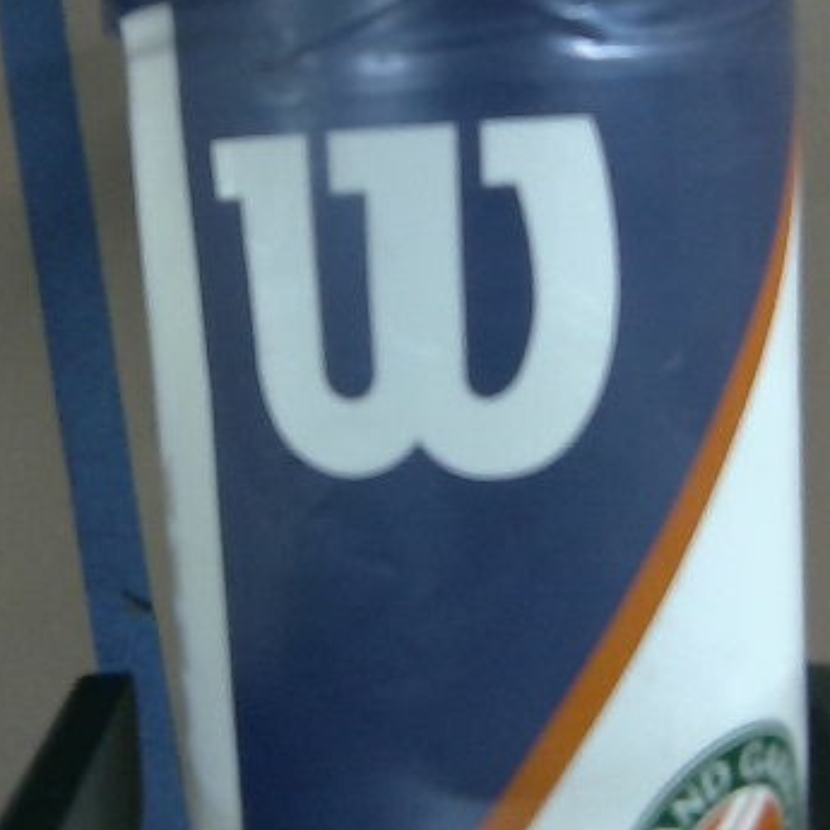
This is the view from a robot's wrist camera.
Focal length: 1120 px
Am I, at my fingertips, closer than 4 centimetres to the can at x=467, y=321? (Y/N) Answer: N.
